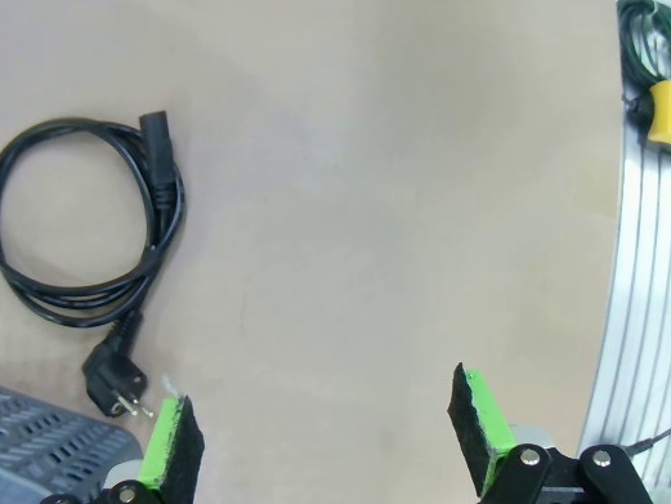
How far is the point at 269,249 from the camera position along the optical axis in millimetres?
294

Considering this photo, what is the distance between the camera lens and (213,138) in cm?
29.7

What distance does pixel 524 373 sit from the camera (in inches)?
11.71

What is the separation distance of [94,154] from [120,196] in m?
0.039

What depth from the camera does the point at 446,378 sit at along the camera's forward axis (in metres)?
0.294

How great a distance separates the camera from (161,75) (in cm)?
29.9

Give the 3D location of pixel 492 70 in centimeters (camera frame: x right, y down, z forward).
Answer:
(11.4, -13.4, 31.2)

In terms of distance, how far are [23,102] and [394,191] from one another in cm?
28.9

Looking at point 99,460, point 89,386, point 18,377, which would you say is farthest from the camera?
point 18,377

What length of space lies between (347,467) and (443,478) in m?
0.068

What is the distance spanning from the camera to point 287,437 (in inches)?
11.25

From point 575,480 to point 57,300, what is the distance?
0.981 ft

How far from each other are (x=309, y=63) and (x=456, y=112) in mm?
106

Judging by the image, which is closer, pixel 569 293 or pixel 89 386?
pixel 89 386

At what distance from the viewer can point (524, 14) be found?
31.9cm

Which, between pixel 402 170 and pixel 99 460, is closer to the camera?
pixel 99 460

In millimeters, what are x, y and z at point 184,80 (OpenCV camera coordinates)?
(-104, -120, 299)

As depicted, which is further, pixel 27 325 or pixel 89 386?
pixel 27 325

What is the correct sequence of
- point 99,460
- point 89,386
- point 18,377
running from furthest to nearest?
point 18,377 > point 89,386 > point 99,460

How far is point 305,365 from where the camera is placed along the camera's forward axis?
29.0cm

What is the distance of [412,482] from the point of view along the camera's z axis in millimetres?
288

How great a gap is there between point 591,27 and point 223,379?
1.308 ft

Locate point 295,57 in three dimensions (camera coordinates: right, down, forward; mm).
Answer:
(-27, -135, 305)
